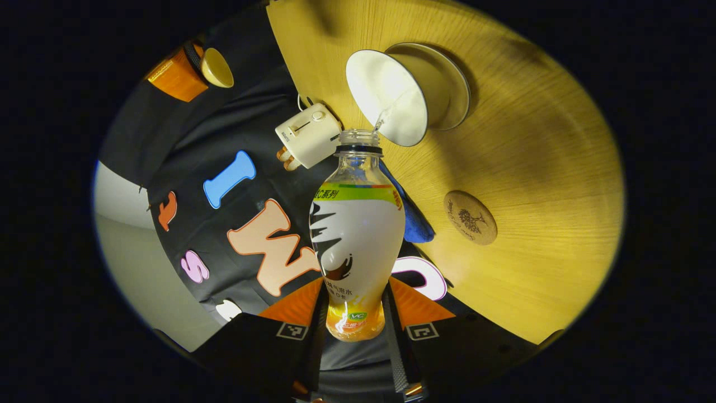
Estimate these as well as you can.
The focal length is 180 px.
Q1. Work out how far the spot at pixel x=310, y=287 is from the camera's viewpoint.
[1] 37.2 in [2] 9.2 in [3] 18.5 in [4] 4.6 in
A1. [4]

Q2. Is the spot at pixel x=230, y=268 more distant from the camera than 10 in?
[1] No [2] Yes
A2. [2]

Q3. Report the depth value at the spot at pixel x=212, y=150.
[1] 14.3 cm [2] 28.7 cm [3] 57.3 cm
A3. [3]

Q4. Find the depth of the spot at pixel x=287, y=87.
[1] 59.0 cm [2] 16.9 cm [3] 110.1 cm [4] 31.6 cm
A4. [1]

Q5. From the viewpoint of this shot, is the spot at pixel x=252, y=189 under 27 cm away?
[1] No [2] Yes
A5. [1]

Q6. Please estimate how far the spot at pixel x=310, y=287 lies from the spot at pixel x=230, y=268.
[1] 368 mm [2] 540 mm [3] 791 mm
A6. [3]

